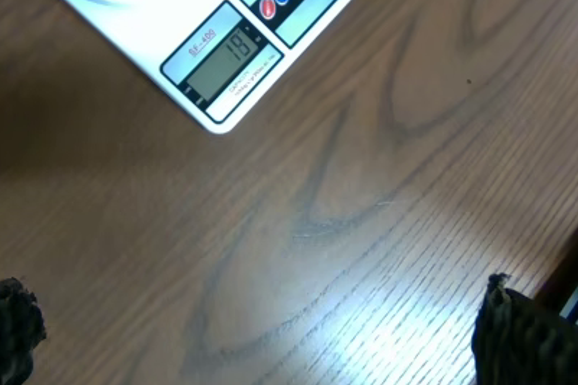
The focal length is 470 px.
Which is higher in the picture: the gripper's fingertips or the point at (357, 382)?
the gripper's fingertips
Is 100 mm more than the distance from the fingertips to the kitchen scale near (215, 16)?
no
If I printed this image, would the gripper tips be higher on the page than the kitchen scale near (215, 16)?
no
